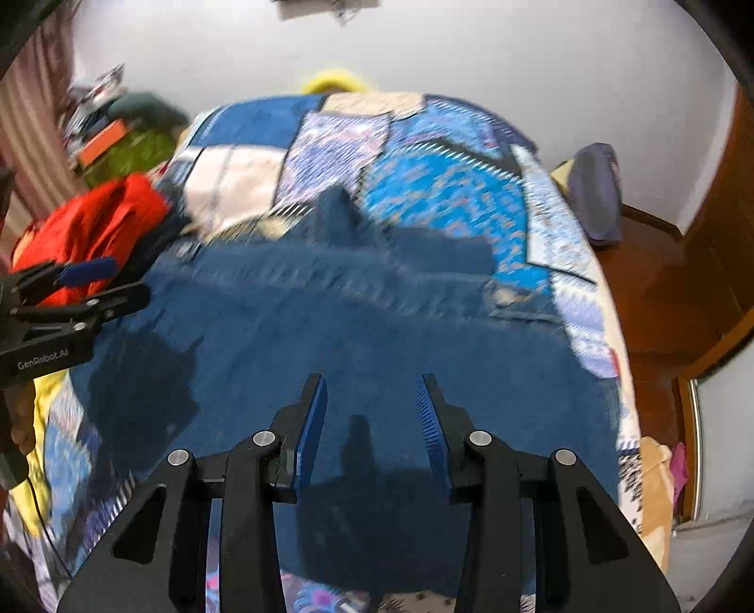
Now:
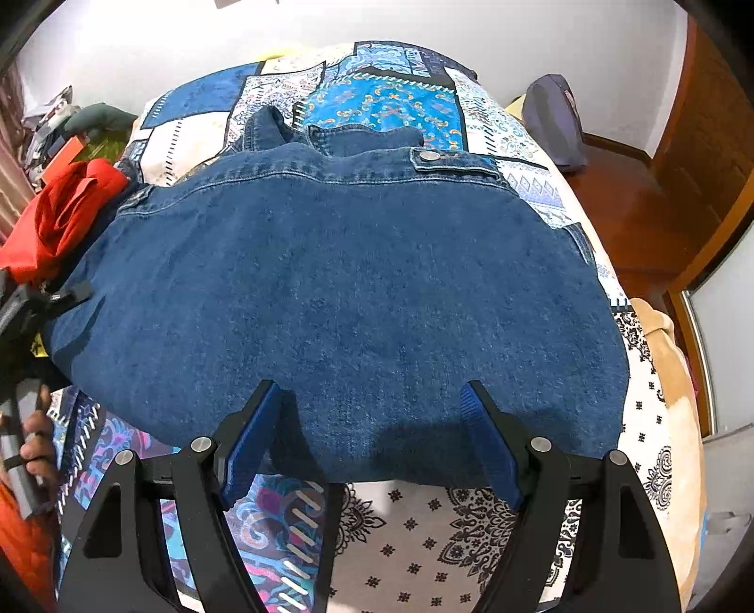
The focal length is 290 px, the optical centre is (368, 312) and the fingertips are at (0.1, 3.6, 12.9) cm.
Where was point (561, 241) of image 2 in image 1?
[599, 400]
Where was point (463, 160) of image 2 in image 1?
[533, 305]
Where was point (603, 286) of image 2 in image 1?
[621, 426]
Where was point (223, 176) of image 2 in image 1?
[291, 273]
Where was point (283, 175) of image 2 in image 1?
[358, 299]
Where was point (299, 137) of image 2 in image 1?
[370, 233]
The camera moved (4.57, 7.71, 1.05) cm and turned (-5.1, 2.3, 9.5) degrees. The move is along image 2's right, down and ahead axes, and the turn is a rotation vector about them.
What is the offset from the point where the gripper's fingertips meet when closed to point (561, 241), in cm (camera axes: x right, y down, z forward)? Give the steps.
Match in image 1: (599, 400)
Lens distortion: too large to triangulate
Depth by eye ≈ 16.5 cm
Right of the camera ≈ 13.5 cm
Down from the camera ≈ -4.9 cm
From the fingertips = (right, down, depth) - fingertips = (13.5, -4.9, 16.5) - (0.1, 3.6, 12.9) = (13.4, -8.5, 3.6) cm
Between the fingers? no
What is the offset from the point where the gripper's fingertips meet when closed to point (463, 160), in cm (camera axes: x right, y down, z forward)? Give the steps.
Match in image 1: (533, 305)
Lens distortion: too large to triangulate
Depth by eye ≈ 20.3 cm
Right of the camera ≈ 7.7 cm
Down from the camera ≈ -12.3 cm
From the fingertips = (right, down, depth) - fingertips = (7.7, -12.3, 20.3) - (0.1, 3.6, 12.9) = (7.6, -15.9, 7.4) cm
Between the fingers? no
